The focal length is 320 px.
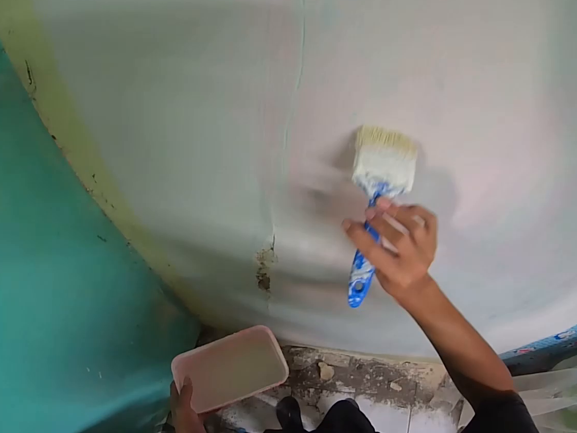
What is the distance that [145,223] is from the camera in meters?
0.625

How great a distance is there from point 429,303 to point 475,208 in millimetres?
149

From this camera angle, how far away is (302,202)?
1.472 ft

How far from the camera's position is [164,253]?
74.4cm

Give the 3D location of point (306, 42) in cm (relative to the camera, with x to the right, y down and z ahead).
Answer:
(1.7, -15.1, 24.6)

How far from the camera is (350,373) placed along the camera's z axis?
138.5 centimetres

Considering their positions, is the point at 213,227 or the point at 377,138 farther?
the point at 213,227

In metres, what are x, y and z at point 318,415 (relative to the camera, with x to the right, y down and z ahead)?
(0.150, 0.929, 1.272)

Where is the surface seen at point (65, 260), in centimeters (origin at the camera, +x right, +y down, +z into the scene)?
(-42.2, 8.0, 49.0)

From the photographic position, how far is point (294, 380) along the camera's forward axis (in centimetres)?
135.9

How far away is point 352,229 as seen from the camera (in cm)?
31.5

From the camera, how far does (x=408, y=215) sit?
11.73 inches

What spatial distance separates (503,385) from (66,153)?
768mm

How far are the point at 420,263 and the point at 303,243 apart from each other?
0.272 meters

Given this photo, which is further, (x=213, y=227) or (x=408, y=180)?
(x=213, y=227)

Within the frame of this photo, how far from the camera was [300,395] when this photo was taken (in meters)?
1.322

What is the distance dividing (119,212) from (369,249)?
1.727ft

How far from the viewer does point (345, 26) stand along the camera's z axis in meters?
0.226

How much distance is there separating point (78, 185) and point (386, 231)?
53.8cm

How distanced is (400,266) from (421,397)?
4.741 ft
